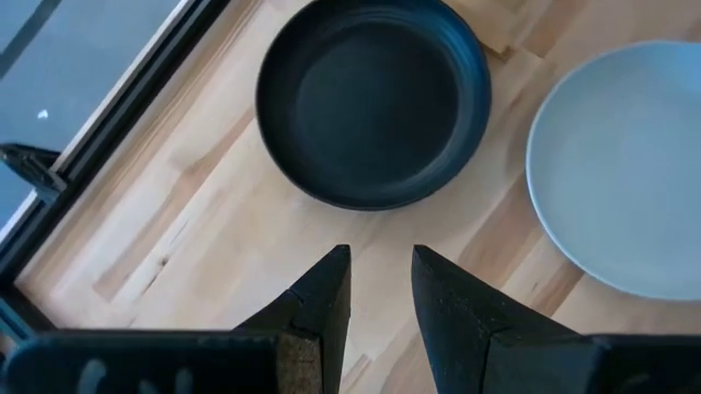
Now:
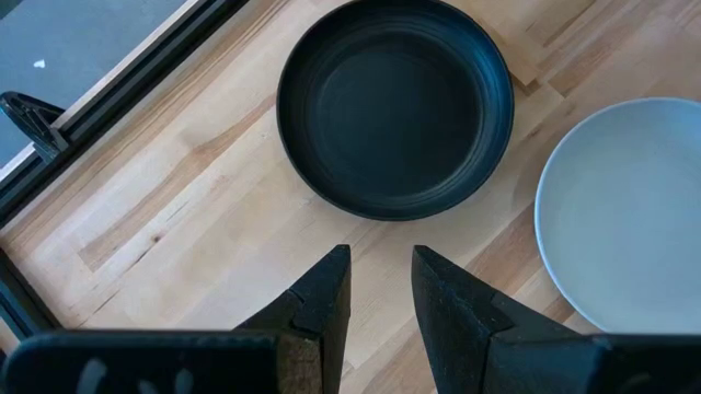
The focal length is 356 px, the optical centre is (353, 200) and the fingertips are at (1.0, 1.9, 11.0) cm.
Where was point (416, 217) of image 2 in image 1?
[410, 201]
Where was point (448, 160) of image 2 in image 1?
[434, 140]
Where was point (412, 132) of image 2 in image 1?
[394, 119]
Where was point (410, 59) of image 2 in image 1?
[379, 48]
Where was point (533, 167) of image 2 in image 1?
[521, 135]
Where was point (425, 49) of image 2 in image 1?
[393, 35]
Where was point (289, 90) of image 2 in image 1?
[267, 98]
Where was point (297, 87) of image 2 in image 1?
[273, 94]
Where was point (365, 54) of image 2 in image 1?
[334, 51]
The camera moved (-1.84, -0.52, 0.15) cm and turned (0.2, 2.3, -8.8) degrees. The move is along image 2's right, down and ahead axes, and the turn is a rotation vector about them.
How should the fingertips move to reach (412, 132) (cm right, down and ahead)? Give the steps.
In image 1: (394, 119)
Lens distortion: small
Without the rotation = (394, 119) rotated by (-0.2, -2.3, 8.8) degrees = (391, 127)
Shift in x = 391 − 412 = -21 px
Pixels from centre = 391 − 353 = 38 px
Depth = (focal length × move right − pixels from centre × move ahead) ÷ shift = (356 × (-1.84) − 38 × 0.15) ÷ (-21) = (-655.04 − 5.7) ÷ (-21) = -660.74 ÷ (-21) = 31.5 cm
Right of the camera = (x − centre x) × depth ÷ focal length = (412 − 353) × 31.5 ÷ 356 = 5.2 cm
Down from the camera = (y − centre y) × depth ÷ focal length = (132 − 200) × 31.5 ÷ 356 = -6.0 cm
From the fingertips = (right, down, depth) − fingertips = (5.2, -6.0, 31.5) − (1.0, 1.9, 11.0) = (4.2, -7.9, 20.5) cm
If I closed now, would that point be between the fingertips? no
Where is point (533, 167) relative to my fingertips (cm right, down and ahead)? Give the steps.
In image 1: (521, 135)
Lens distortion: small
Without the rotation = (521, 135) rotated by (-0.2, -2.3, 8.8) degrees = (511, 162)
Shift in x = 511 − 533 = -22 px
Pixels from centre = 511 − 353 = 158 px
Depth = (focal length × move right − pixels from centre × move ahead) ÷ shift = (356 × (-1.84) − 158 × 0.15) ÷ (-22) = (-655.04 − 23.7) ÷ (-22) = -678.74 ÷ (-22) = 30.9 cm
Right of the camera ≈ 15.8 cm
Down from the camera ≈ -2.8 cm
From the fingertips = (right, down, depth) − fingertips = (15.8, -2.8, 30.9) − (1.0, 1.9, 11.0) = (14.8, -4.7, 19.9) cm
If I closed now, would that point be between the fingertips? no
